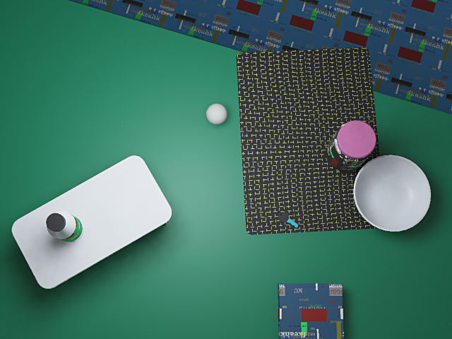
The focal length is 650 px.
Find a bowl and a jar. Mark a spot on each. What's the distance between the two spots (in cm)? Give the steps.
Bowl: pixel (392, 193), depth ≈ 130.1 cm
Jar: pixel (351, 146), depth ≈ 119.1 cm
Difference across the image ≈ 13.6 cm
Depth difference = 130.1 − 119.1 = 11.0 cm
Total distance = √(difference across the image² + depth difference²) = √(13.6² + 11.0²) = 17.5 cm
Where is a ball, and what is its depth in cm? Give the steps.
Location: (216, 114)
Edges: (209, 106), (224, 121)
Size in pixels = √((224 − 209)² + (121 − 106)²) = 21 px
Physical size ≈ 4.1 cm
Distance = focal length × physical size ÷ size in pixels = 650 × 4.1 ÷ 21 = 126.9 cm
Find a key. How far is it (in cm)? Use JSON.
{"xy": [286, 218], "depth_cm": 129.0}
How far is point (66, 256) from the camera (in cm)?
118.2
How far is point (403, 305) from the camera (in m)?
1.26
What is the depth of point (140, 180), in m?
1.21
